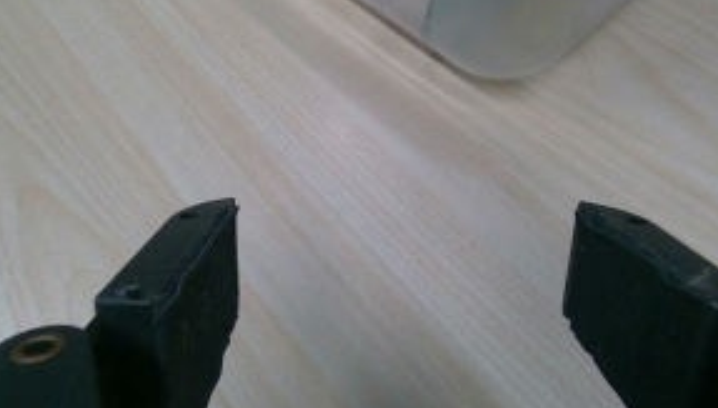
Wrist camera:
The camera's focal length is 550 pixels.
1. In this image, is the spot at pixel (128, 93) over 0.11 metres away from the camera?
yes
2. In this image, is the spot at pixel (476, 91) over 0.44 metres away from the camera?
no
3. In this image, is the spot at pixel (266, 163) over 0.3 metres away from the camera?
no
